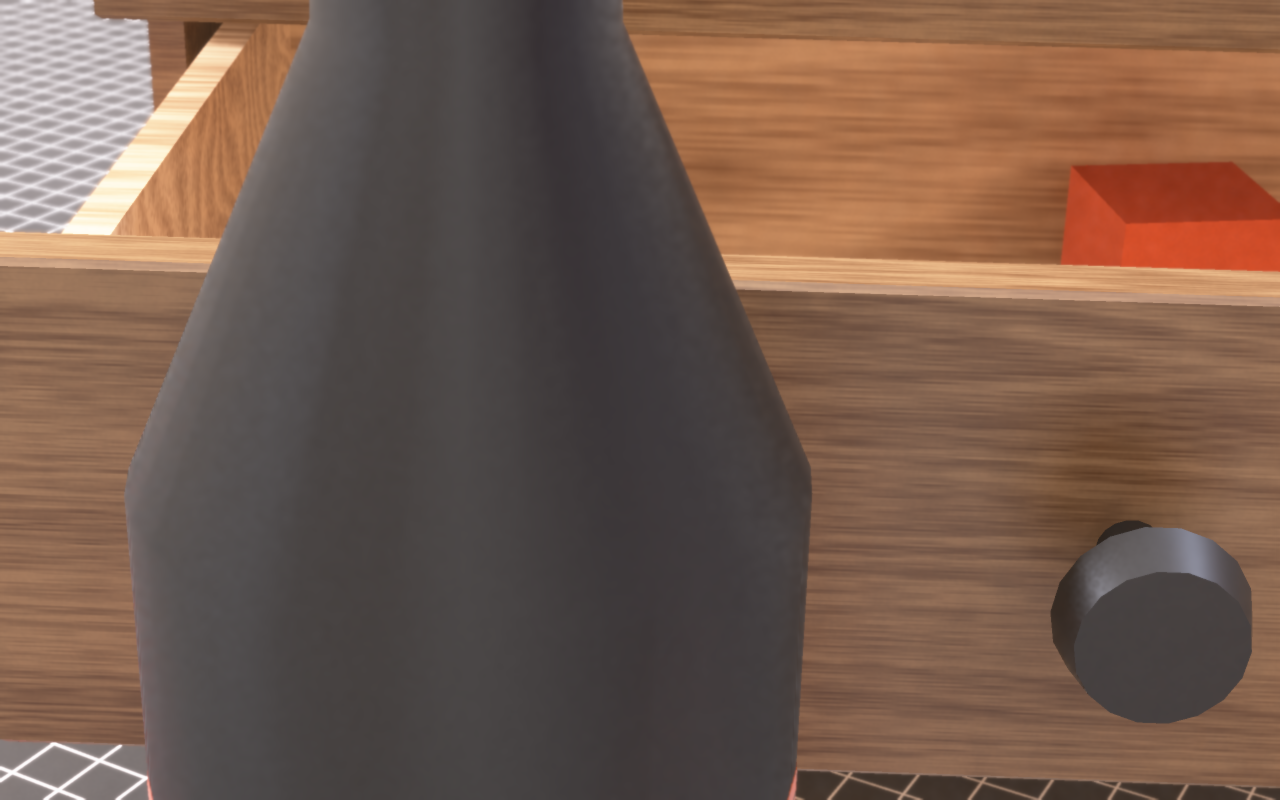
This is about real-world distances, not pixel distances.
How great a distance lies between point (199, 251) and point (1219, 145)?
28.8 cm

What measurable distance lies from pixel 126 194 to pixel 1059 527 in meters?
0.169

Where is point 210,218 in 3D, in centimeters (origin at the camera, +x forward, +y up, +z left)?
(44.5, 3.6, 8.5)

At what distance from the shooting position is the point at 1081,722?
34.3 cm

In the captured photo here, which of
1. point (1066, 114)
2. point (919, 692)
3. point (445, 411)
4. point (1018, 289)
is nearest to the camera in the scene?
point (445, 411)

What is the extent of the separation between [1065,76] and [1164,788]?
167 millimetres

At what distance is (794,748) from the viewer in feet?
0.848

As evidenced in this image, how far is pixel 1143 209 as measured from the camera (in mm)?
472

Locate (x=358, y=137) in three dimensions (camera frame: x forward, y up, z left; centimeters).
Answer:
(21.8, 2.5, 2.7)

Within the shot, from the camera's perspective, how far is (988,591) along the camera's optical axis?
33.4 cm

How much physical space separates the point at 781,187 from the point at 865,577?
21.6 centimetres

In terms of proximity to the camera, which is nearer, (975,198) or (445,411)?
(445,411)

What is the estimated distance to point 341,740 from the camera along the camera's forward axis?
0.224 meters

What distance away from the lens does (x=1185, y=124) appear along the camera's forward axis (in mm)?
525

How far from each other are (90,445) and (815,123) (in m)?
0.244

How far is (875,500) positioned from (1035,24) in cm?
10.4

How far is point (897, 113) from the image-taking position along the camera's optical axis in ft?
1.728

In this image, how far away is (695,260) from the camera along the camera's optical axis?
23.2cm

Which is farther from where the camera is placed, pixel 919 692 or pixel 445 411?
pixel 919 692

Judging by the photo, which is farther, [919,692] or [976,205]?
[976,205]

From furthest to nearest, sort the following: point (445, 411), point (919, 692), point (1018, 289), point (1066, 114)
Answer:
1. point (1066, 114)
2. point (919, 692)
3. point (1018, 289)
4. point (445, 411)

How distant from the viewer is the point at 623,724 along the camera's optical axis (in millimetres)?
226

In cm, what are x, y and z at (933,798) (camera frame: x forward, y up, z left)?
(51.9, -9.2, -6.8)
